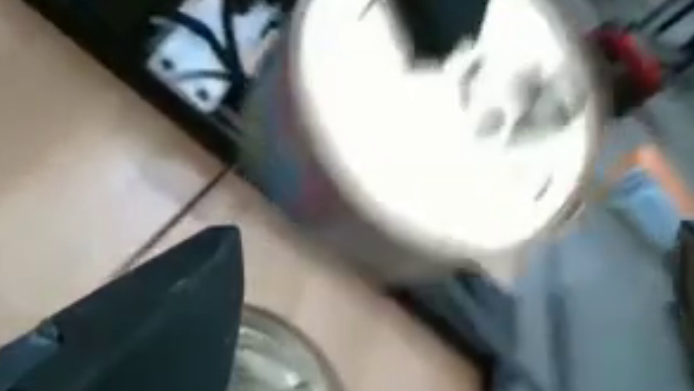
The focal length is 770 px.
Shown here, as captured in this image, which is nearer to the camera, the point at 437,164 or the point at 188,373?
the point at 188,373

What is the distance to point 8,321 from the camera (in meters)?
0.358

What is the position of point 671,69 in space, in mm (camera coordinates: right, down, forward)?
(2010, -778, 4610)

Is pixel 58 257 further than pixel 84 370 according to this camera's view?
Yes

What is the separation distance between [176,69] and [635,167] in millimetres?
3757

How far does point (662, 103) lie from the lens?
15.305 ft

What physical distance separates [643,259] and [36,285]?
149.44 inches

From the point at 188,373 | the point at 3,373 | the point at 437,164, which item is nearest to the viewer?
the point at 3,373

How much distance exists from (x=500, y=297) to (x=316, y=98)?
1.674ft

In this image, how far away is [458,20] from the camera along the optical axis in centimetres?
18.1

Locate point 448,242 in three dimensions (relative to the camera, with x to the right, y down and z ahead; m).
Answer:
(0.022, 0.010, 0.168)

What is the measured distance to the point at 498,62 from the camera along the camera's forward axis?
188 mm

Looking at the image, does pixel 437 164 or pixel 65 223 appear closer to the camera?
pixel 437 164

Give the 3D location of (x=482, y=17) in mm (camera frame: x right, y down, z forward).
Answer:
(33, -44, 185)

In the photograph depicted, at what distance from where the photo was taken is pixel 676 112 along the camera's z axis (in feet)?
15.183

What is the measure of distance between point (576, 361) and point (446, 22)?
2.738 m

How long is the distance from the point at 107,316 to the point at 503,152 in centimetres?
12.2

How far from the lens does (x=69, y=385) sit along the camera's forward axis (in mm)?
65

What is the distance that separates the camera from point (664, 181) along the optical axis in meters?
3.838

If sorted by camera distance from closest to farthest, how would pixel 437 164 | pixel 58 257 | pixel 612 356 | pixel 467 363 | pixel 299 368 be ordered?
1. pixel 437 164
2. pixel 299 368
3. pixel 58 257
4. pixel 467 363
5. pixel 612 356

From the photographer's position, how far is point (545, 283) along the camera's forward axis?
2932 millimetres

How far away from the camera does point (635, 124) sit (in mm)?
4527

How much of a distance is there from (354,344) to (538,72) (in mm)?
343
